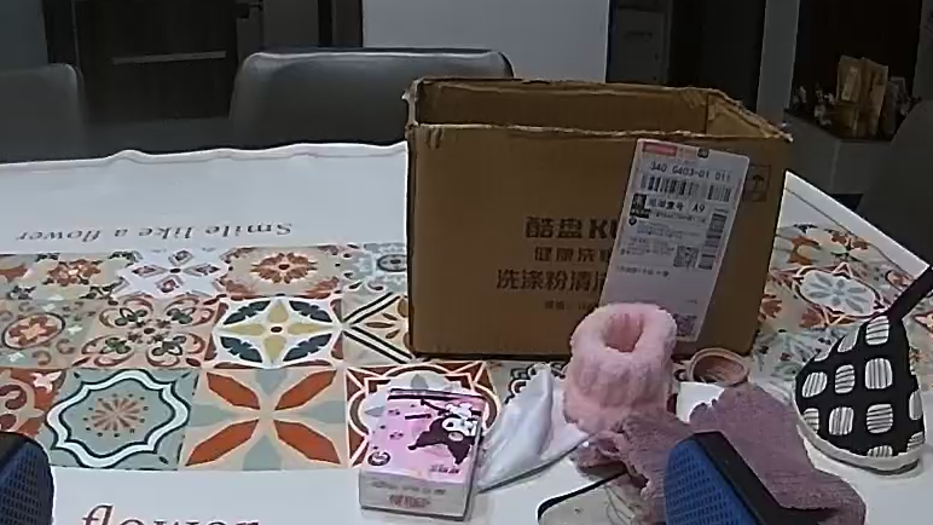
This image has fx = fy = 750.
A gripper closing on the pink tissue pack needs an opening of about 0.05 meters.
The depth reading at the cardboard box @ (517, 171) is 0.41 meters.
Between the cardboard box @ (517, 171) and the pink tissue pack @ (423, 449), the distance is 0.16 meters.
